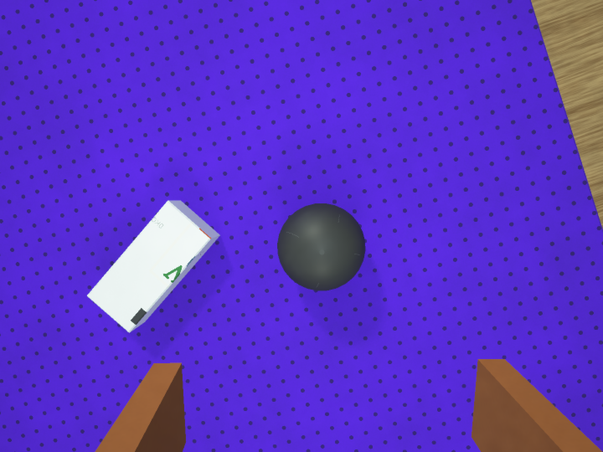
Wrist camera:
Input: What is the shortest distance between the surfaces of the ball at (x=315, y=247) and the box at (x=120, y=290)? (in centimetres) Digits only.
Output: 3.8
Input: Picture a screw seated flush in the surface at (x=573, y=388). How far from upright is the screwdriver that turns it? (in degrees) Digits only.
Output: 0
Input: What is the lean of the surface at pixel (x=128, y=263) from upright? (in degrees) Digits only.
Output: 90
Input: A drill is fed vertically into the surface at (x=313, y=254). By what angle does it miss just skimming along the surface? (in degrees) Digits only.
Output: 80
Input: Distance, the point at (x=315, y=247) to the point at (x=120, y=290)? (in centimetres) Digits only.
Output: 11.7
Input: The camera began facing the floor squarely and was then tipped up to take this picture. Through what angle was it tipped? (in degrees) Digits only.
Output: 4
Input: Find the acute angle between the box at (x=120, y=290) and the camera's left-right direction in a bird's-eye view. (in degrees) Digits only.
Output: 49
